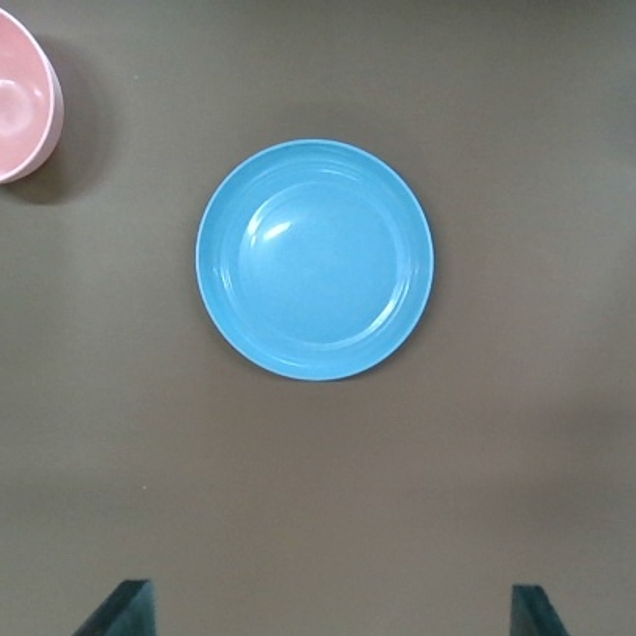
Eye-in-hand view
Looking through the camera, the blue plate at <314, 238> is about 52.2 cm away.
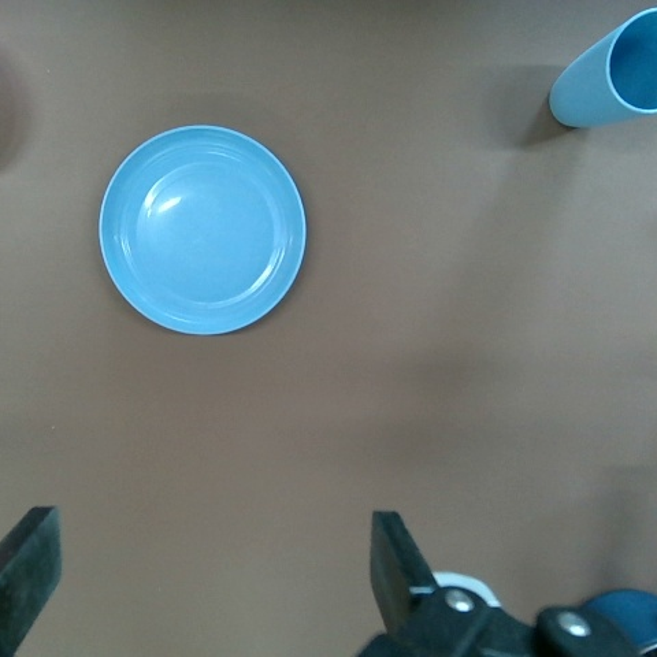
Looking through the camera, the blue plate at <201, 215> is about 52.6 cm away.
